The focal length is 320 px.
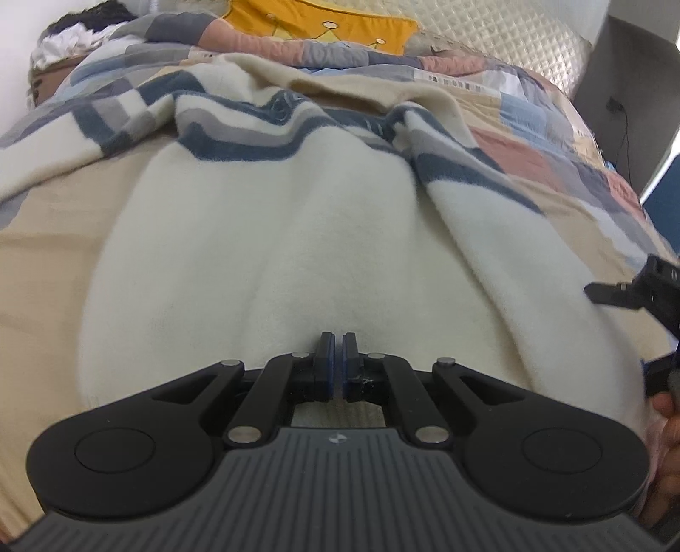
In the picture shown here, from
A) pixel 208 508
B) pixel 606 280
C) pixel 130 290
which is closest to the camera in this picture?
pixel 208 508

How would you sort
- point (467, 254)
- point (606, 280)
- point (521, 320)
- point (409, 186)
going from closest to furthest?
point (521, 320) → point (467, 254) → point (409, 186) → point (606, 280)

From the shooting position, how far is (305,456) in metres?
0.053

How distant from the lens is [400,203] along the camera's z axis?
24.0 cm

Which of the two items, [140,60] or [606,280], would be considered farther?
[140,60]

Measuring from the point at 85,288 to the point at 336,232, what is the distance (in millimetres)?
175

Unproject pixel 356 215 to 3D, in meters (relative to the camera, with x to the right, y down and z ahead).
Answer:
(0.011, -0.033, 0.207)

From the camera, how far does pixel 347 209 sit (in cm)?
20.7

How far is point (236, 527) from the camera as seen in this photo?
35 mm

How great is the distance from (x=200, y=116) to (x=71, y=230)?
180 millimetres

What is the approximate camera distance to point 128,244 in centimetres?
18.5

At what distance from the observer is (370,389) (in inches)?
3.92

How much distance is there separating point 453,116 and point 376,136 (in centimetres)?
19.8

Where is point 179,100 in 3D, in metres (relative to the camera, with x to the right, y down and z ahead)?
(-0.185, -0.190, 0.298)

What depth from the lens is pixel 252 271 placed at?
0.195m

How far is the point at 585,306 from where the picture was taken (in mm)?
195

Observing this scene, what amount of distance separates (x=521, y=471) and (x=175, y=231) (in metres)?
0.229

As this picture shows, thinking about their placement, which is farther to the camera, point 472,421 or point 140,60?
point 140,60

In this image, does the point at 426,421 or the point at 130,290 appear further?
the point at 130,290

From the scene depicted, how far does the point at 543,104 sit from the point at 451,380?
1094 millimetres

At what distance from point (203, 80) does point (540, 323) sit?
484 millimetres

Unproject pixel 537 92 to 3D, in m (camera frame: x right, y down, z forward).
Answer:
(0.679, -0.597, 0.820)

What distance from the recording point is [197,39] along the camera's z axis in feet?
1.725
